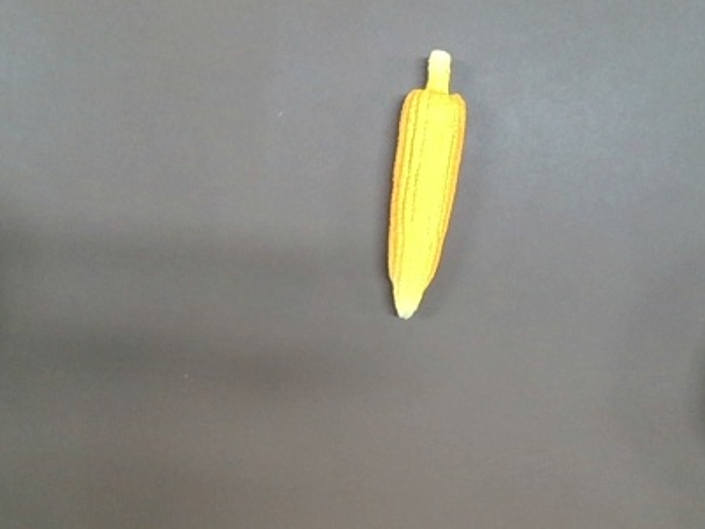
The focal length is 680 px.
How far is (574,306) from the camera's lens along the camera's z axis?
0.57 metres

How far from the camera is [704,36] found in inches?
21.10

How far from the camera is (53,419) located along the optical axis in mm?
612

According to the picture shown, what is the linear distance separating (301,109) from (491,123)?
154mm

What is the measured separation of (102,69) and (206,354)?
251 millimetres

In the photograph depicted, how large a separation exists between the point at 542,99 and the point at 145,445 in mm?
456

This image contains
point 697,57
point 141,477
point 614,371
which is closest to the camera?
point 697,57

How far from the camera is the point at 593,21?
1.771ft

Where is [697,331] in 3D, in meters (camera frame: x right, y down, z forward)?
(0.292, 0.057, 0.568)

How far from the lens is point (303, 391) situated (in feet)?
1.95

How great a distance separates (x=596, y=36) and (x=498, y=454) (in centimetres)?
35.7

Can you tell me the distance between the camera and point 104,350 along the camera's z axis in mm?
600

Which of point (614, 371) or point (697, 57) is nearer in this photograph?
point (697, 57)

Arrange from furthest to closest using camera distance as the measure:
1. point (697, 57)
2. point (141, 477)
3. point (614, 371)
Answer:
point (141, 477) → point (614, 371) → point (697, 57)

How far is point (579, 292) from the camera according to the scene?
22.43 inches

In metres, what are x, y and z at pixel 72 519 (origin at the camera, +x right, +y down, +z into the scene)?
(-0.263, 0.240, 0.625)

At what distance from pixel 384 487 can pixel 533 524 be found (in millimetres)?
140

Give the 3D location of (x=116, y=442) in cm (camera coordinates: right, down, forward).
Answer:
(-21.4, 16.2, 61.2)

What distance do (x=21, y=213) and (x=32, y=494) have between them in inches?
10.31

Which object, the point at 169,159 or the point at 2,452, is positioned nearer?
the point at 169,159

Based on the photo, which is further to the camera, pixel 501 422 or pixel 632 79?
pixel 501 422

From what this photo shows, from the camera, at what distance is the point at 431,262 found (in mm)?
542

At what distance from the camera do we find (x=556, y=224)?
563mm
